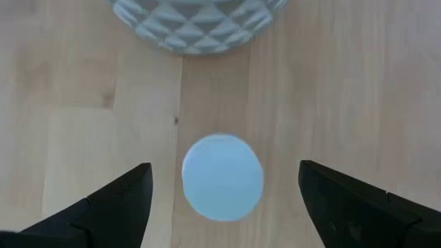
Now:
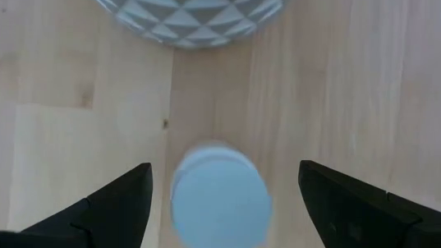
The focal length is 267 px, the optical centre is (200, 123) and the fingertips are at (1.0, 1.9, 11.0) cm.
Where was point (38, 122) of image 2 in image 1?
[67, 122]
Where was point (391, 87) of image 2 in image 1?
[374, 86]
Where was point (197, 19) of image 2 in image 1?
[201, 30]
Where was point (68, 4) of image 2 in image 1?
[94, 21]
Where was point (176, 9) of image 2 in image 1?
[185, 23]
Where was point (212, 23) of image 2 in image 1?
[214, 33]
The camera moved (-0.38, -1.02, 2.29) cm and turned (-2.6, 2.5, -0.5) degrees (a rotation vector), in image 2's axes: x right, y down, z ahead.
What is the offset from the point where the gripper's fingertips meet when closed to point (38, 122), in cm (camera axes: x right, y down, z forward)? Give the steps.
Same point in image 1: (67, 122)
Lens distortion: small
With the camera's turn undone = (67, 122) rotated by (2.6, -2.5, 0.5) degrees = (52, 108)
Shift in x = 52 − 38 = 14 px
Pixels from centre = 52 − 200 = -148 px
Depth = (focal length × move right − pixels from centre × move ahead) ÷ shift = (267 × (-0.38) − (-148) × 2.29) ÷ 14 = (-101.46 − (-338.92)) ÷ 14 = 237.46 ÷ 14 = 17.0 cm
Right of the camera = (x − centre x) × depth ÷ focal length = (38 − 200) × 17.0 ÷ 267 = -10.3 cm
Down from the camera = (y − centre y) × depth ÷ focal length = (122 − 123) × 17.0 ÷ 267 = -0.1 cm
From the fingertips = (right, down, depth) − fingertips = (-10.3, -0.1, 17.0) − (1.0, 1.9, 11.0) = (-11.3, -2.0, 6.0) cm
If I closed now, would that point be between the fingertips? no
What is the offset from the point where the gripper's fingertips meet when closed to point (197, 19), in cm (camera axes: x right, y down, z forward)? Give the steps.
Same point in image 1: (201, 30)
Lens distortion: small
With the camera's turn undone = (201, 30) rotated by (2.6, -2.5, 0.5) degrees = (190, 16)
Shift in x = 190 − 197 = -7 px, too small to triangulate
Estimated depth ≈ 10.7 cm
Right of the camera = (x − centre x) × depth ÷ focal length = (197 − 200) × 10.7 ÷ 267 = -0.1 cm
Down from the camera = (y − centre y) × depth ÷ focal length = (19 − 123) × 10.7 ÷ 267 = -4.2 cm
From the fingertips = (right, down, depth) − fingertips = (-0.1, -4.2, 10.7) − (1.0, 1.9, 11.0) = (-1.1, -6.1, -0.3) cm
If I closed now, would that point be between the fingertips? no
